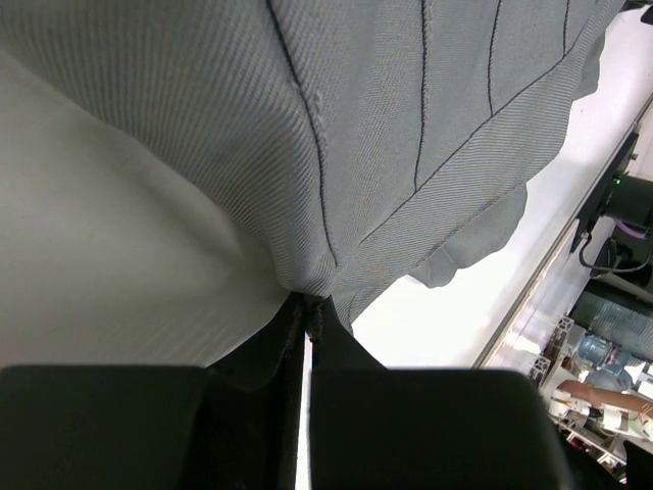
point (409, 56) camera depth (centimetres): 12
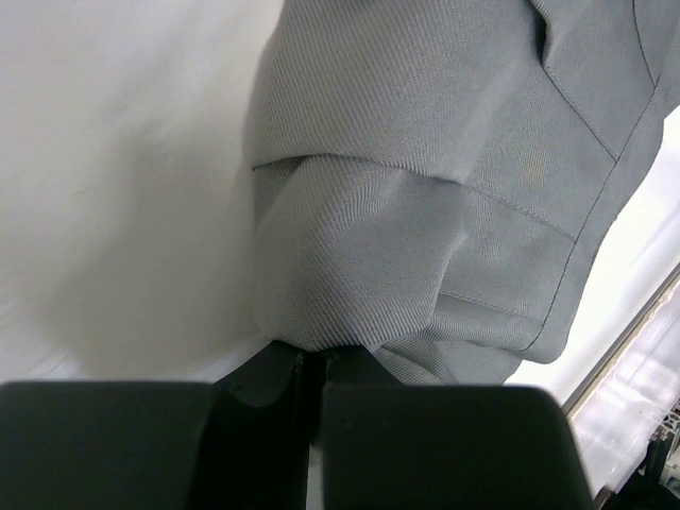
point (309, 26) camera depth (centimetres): 11
